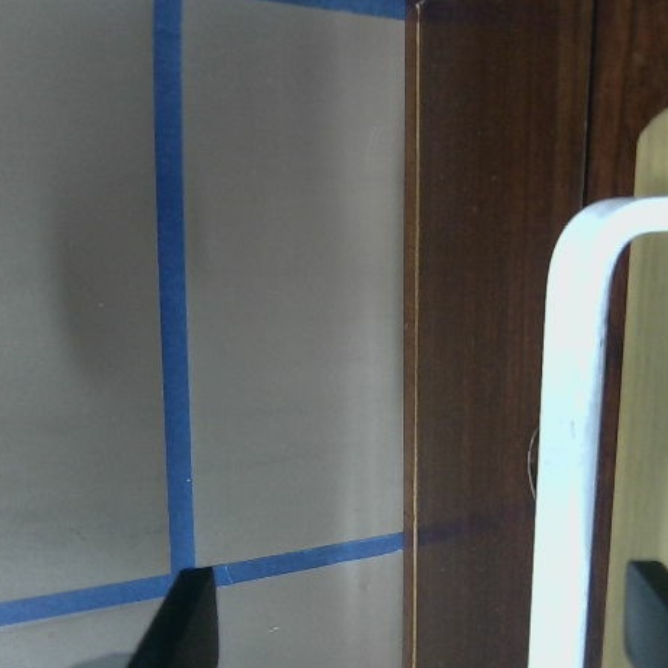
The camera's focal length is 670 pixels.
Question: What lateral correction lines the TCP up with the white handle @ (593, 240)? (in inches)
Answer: Right: 1.4 inches.

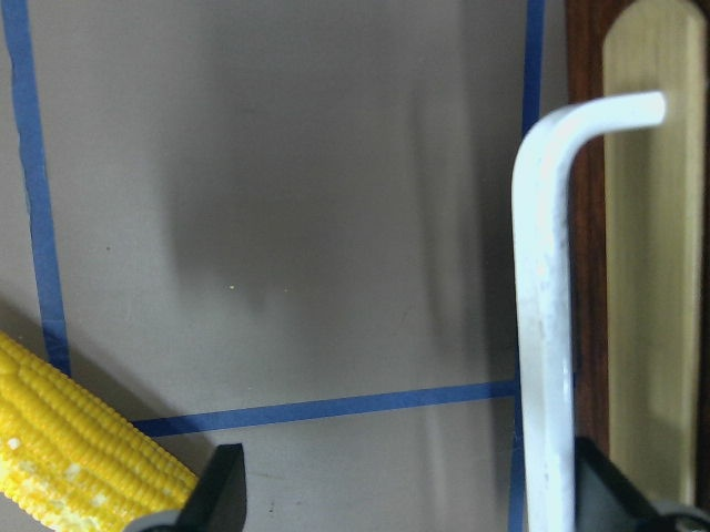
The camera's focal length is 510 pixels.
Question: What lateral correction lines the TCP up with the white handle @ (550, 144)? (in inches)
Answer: Right: 1.2 inches.

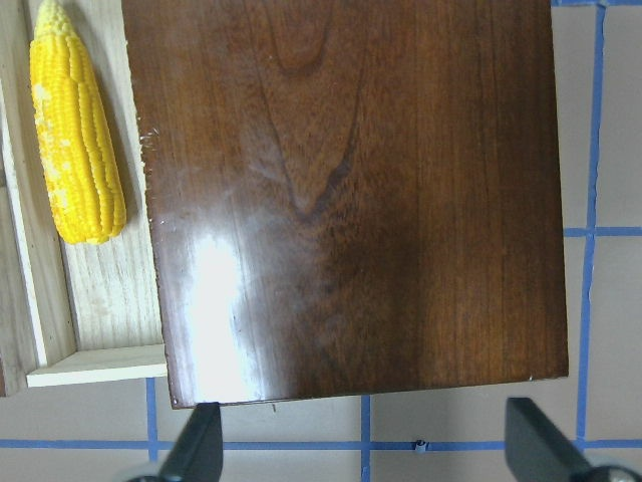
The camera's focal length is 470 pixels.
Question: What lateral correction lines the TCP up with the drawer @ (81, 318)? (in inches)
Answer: Left: 8.5 inches.

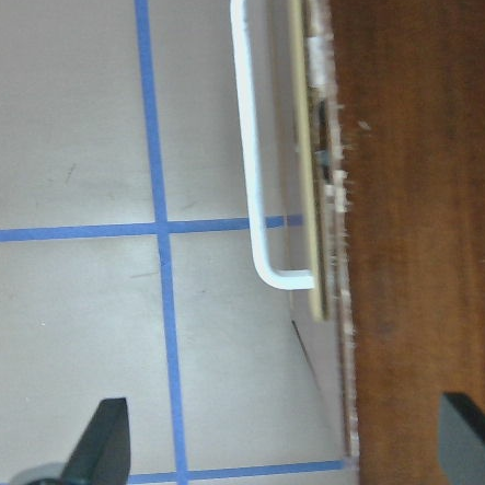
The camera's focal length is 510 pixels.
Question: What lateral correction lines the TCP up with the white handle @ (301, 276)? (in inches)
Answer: Right: 0.8 inches.

